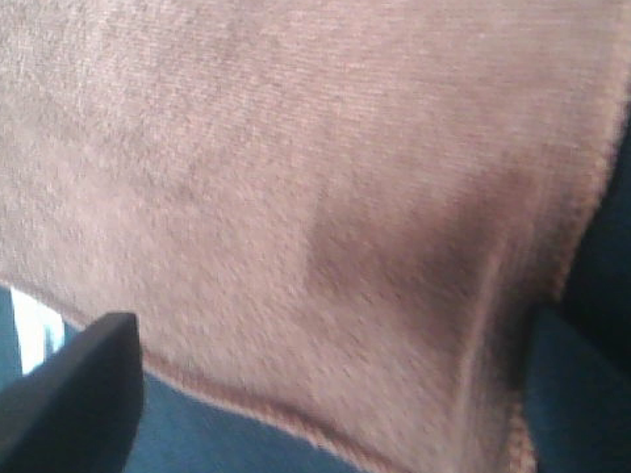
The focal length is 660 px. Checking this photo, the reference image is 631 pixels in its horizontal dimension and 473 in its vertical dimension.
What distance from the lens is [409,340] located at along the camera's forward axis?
13.6cm

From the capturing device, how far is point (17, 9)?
0.619 ft

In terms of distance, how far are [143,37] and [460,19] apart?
0.084 meters

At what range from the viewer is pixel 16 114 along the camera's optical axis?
0.202m

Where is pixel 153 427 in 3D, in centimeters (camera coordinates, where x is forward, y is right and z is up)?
(19.6, -4.7, -5.5)

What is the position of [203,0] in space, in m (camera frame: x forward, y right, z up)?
(0.146, -0.025, 0.053)

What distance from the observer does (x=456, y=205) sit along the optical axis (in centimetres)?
12.2

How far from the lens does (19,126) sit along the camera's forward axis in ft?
0.664

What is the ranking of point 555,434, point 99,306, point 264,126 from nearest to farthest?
point 555,434, point 264,126, point 99,306

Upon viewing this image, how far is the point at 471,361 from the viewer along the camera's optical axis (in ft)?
0.420

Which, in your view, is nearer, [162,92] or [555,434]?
[555,434]

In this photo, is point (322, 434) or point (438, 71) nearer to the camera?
point (438, 71)

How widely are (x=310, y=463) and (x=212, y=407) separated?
3.2 cm

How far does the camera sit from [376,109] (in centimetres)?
12.7

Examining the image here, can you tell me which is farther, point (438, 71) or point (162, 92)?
point (162, 92)

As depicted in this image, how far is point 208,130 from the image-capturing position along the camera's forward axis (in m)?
0.155

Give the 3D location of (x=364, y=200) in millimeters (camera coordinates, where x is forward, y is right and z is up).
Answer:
(134, 10, 7)

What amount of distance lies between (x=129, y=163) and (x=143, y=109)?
0.64 inches

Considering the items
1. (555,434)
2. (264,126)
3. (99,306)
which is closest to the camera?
(555,434)

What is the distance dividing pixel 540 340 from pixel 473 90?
0.045 meters

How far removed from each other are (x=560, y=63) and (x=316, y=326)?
0.077 m

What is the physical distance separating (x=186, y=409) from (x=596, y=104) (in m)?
0.133

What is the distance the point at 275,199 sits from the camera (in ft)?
0.486
